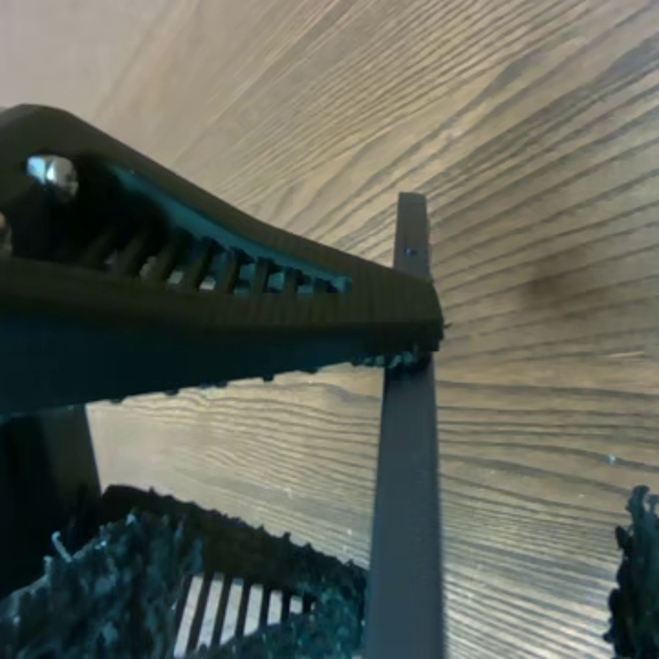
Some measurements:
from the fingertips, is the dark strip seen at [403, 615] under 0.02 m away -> No.
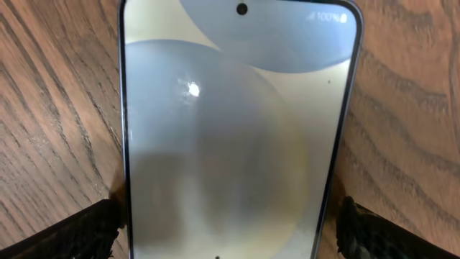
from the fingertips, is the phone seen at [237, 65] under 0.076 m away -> Yes.
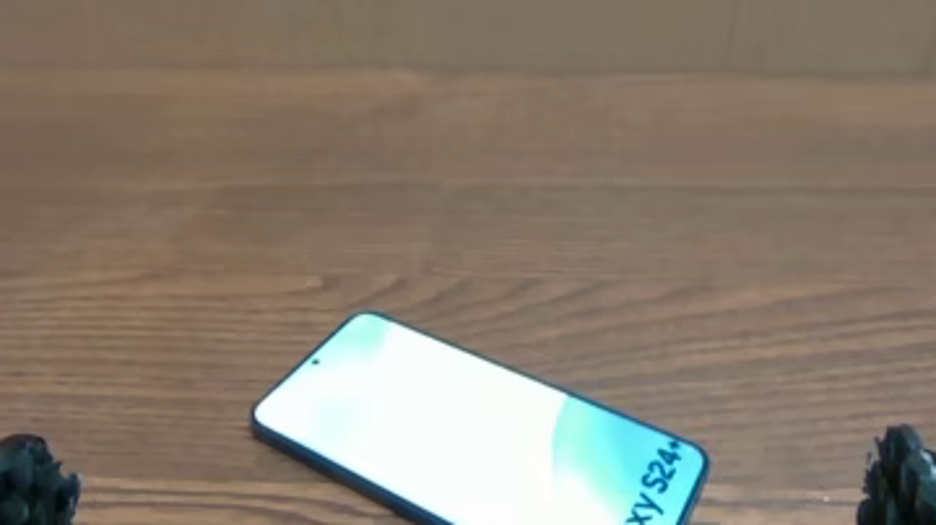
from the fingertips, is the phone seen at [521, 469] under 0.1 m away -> No.
